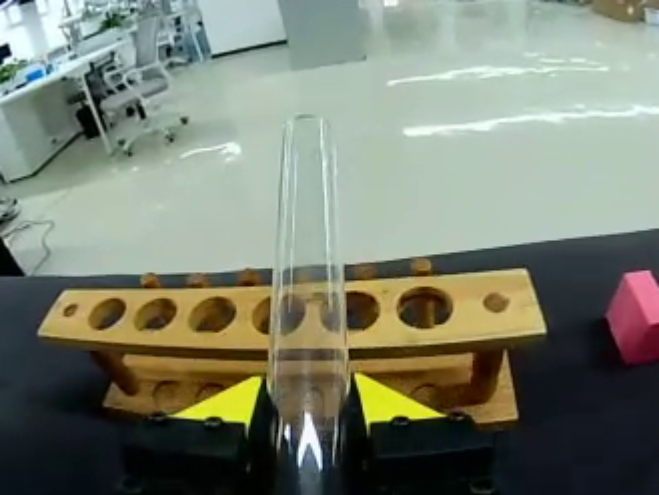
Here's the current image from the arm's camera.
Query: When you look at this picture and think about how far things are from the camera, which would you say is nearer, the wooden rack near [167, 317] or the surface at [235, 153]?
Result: Out of the wooden rack near [167, 317] and the surface at [235, 153], closest to the camera is the wooden rack near [167, 317].
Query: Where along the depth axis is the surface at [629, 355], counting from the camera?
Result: The surface at [629, 355] lies at roughly 7.7 inches from the camera.
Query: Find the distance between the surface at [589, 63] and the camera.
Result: The range from the camera to the surface at [589, 63] is 114.8 inches.
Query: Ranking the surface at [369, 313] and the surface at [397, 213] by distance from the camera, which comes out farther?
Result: As for the surface at [369, 313] and the surface at [397, 213], the farther away is the surface at [397, 213].
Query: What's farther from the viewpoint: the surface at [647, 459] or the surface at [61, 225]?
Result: Of the pair the surface at [647, 459] and the surface at [61, 225], the one farther out is the surface at [61, 225].
